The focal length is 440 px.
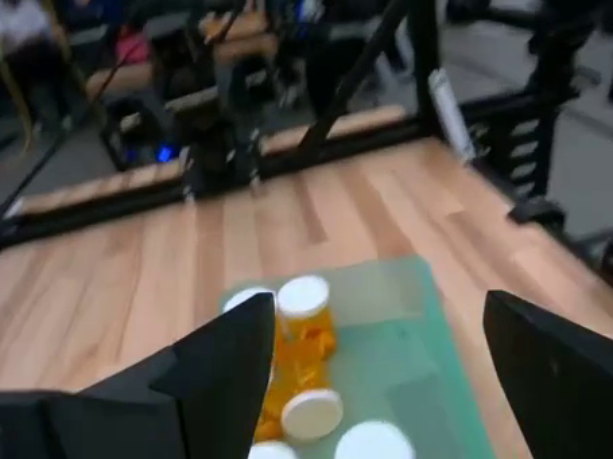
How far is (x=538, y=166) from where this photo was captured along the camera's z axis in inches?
31.44

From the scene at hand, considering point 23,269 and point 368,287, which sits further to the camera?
point 23,269

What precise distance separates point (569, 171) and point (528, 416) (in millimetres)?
2501

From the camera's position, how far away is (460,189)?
60.2cm

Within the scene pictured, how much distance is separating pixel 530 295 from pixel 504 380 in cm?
36.7

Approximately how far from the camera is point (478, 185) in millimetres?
599

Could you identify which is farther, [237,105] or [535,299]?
[237,105]

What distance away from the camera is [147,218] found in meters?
0.719

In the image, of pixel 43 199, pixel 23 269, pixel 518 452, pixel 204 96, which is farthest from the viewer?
pixel 43 199

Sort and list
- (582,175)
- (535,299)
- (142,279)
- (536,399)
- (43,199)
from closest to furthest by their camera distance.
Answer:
(536,399), (535,299), (142,279), (43,199), (582,175)

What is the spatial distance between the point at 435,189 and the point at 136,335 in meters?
0.427

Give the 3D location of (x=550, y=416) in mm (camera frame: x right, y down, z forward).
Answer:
(44, 34, 74)

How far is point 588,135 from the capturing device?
8.049 ft

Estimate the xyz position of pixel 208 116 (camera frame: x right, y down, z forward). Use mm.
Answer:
(-115, -134, 531)

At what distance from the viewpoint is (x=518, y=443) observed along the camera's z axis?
300 mm

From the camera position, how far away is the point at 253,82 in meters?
0.526

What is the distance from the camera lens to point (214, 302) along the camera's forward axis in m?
0.505

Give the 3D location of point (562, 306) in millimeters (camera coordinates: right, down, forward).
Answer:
(243, 73, 392)

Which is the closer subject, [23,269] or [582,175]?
[23,269]

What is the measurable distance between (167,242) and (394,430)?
468 millimetres

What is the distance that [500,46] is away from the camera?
3.411 m

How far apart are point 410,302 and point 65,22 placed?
12.587ft

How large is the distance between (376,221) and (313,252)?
3.84 inches
